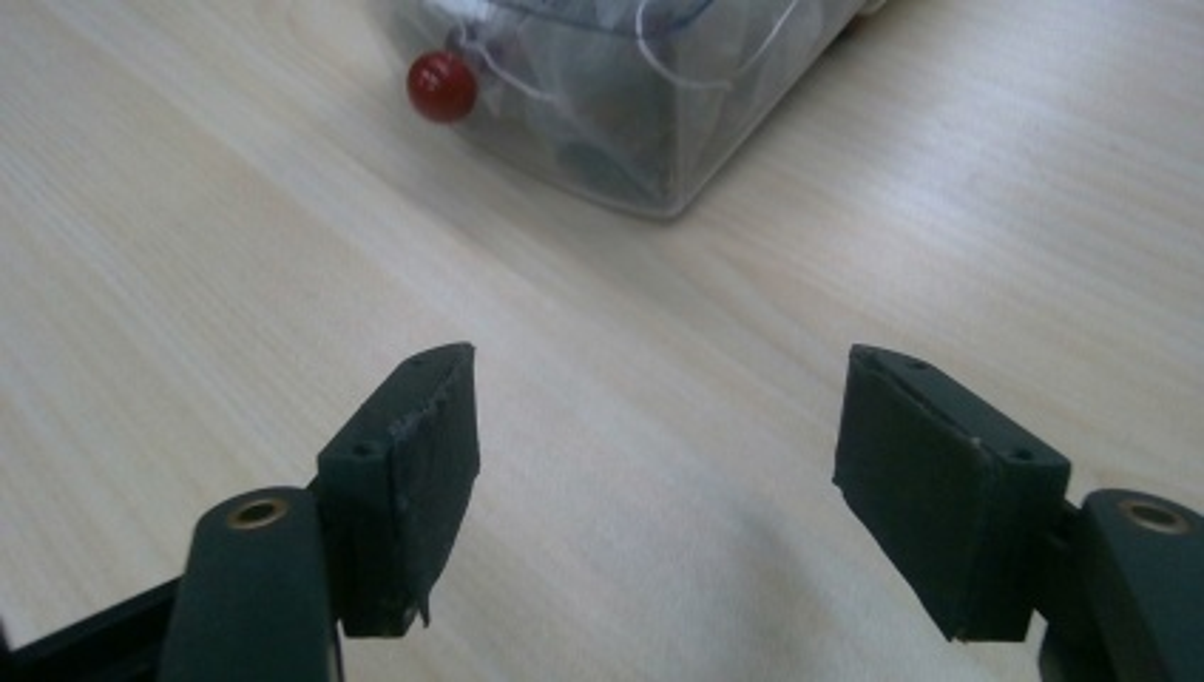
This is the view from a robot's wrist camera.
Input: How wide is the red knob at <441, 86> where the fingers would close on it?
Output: ~0.7in
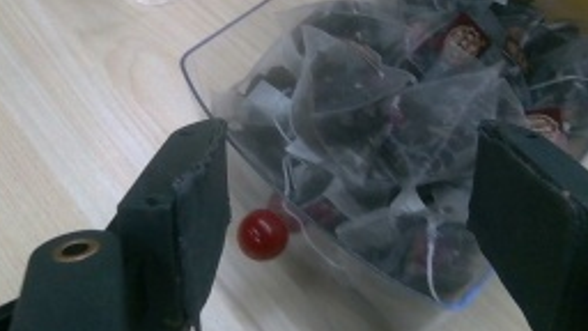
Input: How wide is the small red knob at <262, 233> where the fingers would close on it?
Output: ~0.6in
